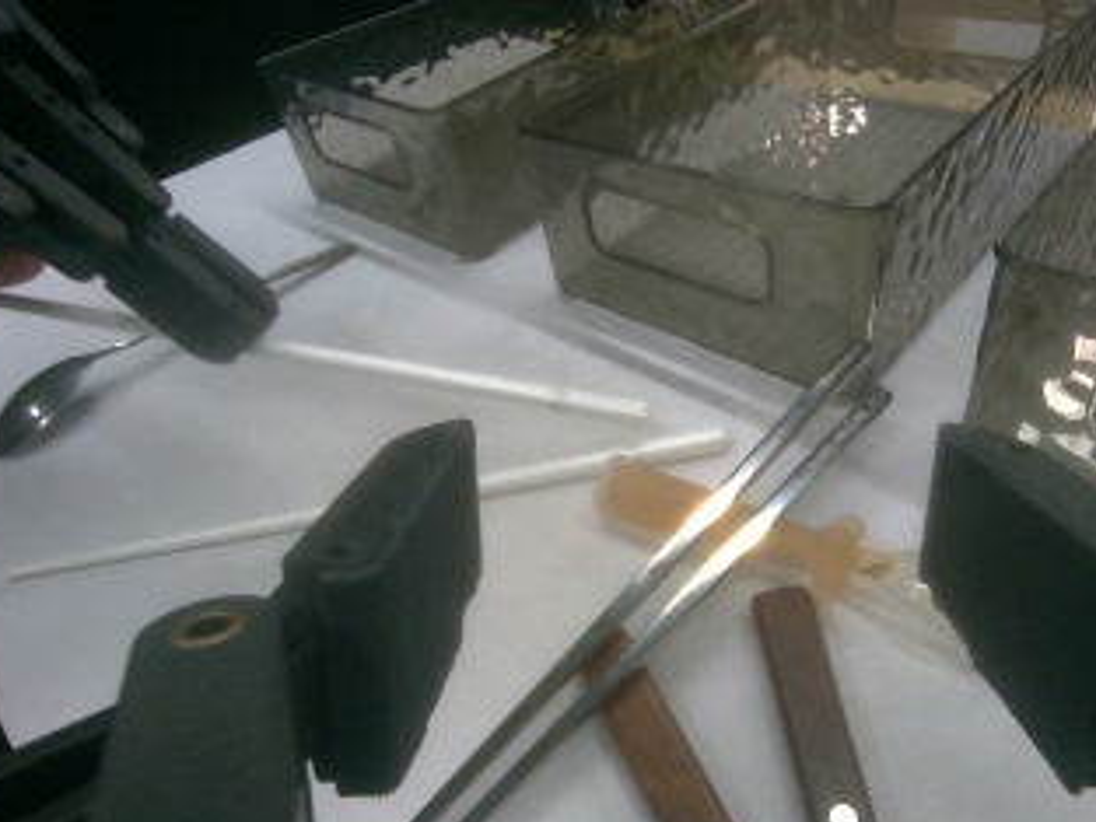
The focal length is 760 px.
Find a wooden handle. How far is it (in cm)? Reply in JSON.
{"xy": [817, 743], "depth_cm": 17.6}
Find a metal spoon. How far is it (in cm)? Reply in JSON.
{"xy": [43, 397], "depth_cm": 31.5}
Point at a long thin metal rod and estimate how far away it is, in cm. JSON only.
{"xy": [796, 417], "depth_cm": 23.5}
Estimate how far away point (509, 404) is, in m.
0.292
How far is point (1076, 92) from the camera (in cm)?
34.3
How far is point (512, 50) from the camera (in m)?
0.523
